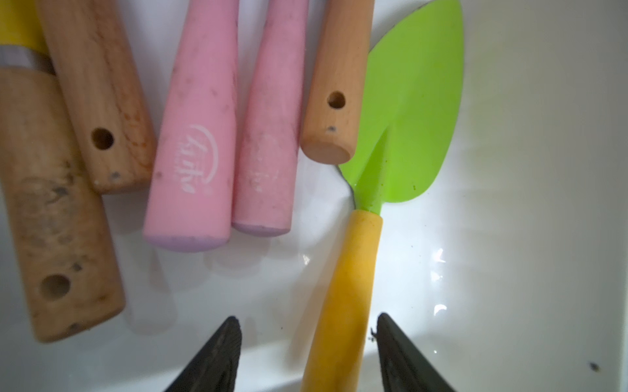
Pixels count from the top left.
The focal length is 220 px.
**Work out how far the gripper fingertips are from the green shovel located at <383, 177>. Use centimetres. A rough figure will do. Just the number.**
8

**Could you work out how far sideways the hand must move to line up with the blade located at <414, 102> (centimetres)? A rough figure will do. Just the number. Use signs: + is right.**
6

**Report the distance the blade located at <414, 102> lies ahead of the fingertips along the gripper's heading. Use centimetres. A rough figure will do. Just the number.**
7

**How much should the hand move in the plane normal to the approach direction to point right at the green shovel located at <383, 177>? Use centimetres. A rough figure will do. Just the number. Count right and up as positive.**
4, 4

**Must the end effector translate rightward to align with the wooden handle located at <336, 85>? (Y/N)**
Y

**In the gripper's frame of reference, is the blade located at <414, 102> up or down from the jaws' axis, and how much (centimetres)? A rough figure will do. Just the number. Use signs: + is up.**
8

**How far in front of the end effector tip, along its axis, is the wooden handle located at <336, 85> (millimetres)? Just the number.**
30

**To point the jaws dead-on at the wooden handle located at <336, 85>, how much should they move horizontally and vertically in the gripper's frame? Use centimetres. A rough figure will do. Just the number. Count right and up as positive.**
1, 9

